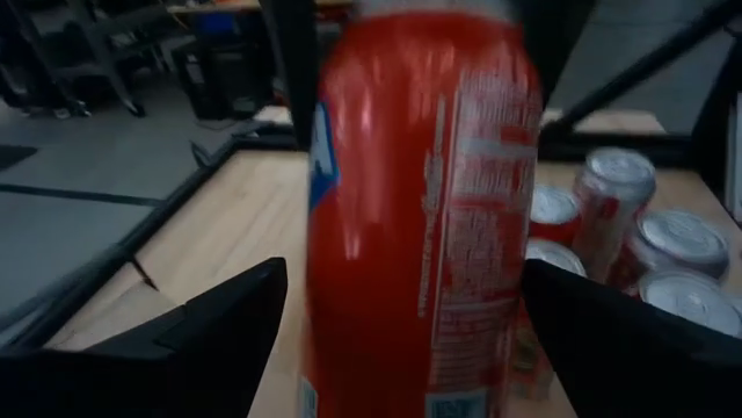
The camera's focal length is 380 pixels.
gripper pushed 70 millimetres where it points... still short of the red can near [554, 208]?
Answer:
yes
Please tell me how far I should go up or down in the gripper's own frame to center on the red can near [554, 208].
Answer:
Move 4.0 centimetres down.
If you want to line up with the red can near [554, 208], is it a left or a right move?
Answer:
I'm going with right.
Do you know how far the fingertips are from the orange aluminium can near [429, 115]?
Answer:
Looks like 5.0 centimetres.
